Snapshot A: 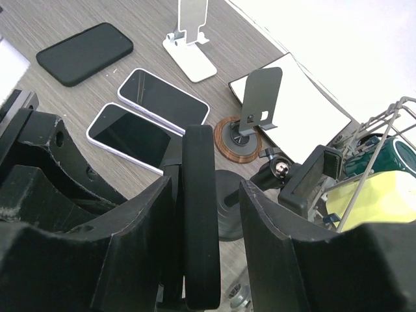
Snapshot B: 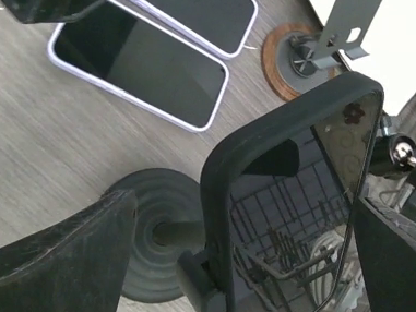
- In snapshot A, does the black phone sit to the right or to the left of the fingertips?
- Left.
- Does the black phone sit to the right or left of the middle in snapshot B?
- Right.
